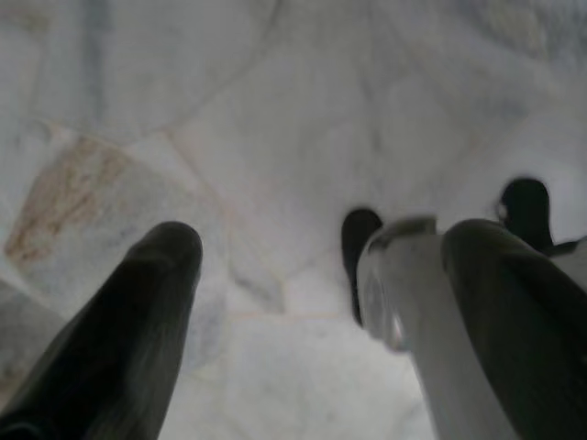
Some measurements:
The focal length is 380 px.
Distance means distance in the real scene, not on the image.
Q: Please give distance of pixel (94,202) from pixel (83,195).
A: 2cm
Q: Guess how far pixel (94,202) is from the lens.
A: 61cm
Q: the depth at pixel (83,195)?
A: 61cm
